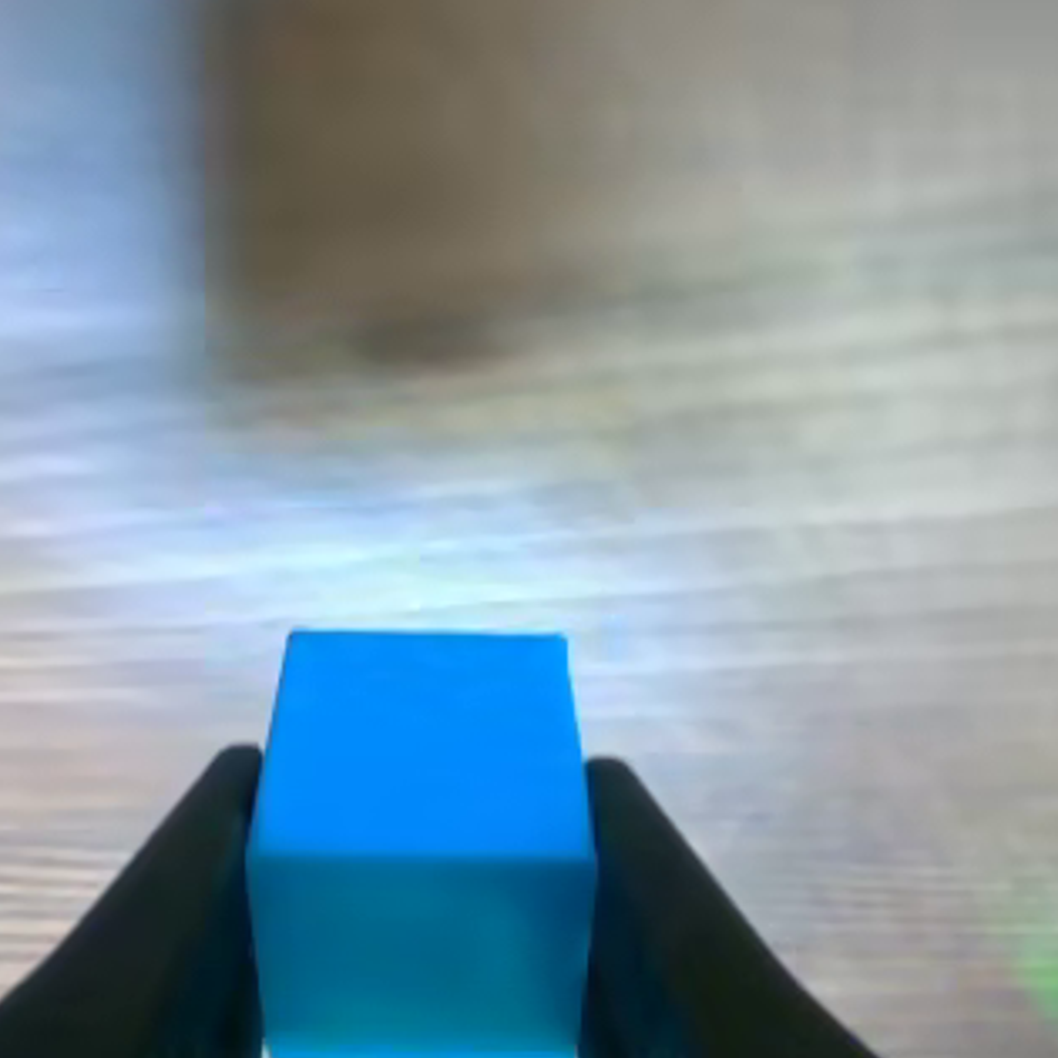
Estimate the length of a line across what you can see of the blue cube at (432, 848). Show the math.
Physical span ≈ 2.4 cm
Endpoints: (250, 845), (593, 851)
Span in pixels = sqrt((593 - 250)^2 + (851 - 845)^2) = 343 px
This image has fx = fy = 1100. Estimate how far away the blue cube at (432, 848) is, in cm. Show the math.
Distance = focal length * physical span / span in pixels = 1100 * 2.4 / 343 = 7.7 cm
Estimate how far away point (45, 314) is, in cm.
13.3
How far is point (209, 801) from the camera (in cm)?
8.3
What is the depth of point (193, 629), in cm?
15.6
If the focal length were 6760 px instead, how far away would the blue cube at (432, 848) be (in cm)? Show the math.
Distance = focal length * physical span / span in pixels = 6760 * 2.4 / 343 = 47.3 cm
